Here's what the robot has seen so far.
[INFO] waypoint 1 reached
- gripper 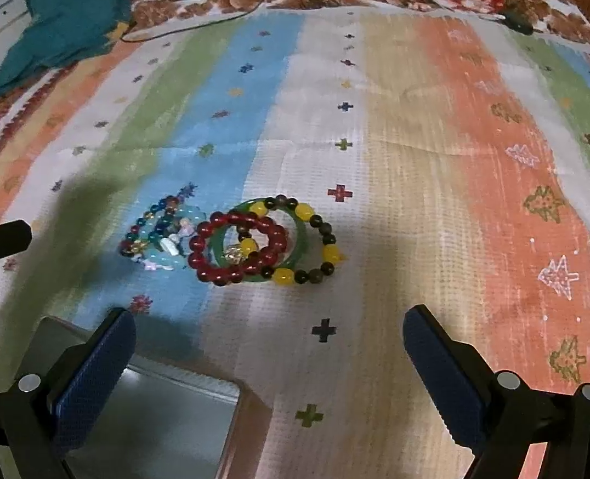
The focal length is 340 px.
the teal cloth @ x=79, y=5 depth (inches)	23.0
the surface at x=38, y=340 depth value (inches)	6.1
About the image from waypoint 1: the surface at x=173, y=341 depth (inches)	8.6
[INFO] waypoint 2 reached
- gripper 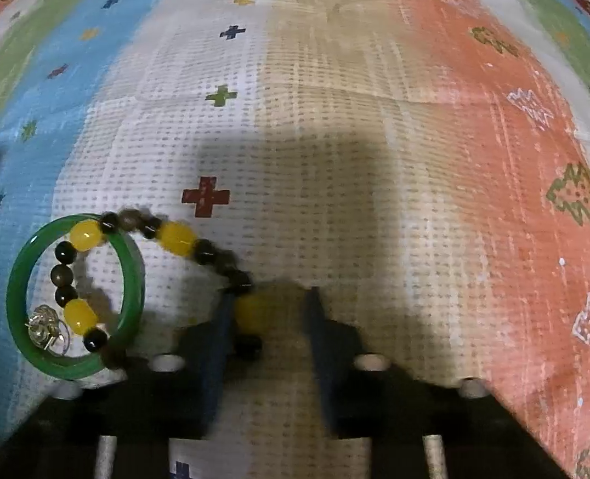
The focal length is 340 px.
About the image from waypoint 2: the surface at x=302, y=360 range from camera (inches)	4.3
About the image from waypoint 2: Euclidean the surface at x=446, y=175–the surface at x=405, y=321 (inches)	2.7
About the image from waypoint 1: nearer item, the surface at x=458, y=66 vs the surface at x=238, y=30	surface at x=458, y=66
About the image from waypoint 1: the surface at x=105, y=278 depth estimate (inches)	9.9
